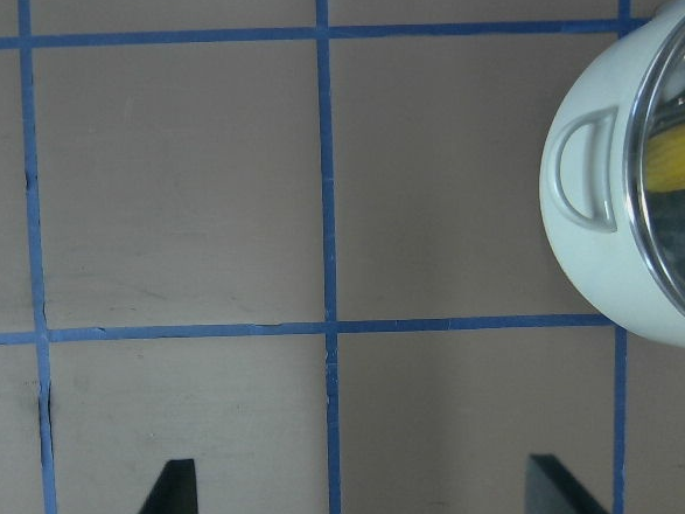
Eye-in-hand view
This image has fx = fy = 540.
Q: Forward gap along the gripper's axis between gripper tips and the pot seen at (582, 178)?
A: ~18.6 centimetres
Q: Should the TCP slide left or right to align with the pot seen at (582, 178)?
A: right
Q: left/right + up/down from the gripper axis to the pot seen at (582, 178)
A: right by 15.5 centimetres and up by 9.9 centimetres
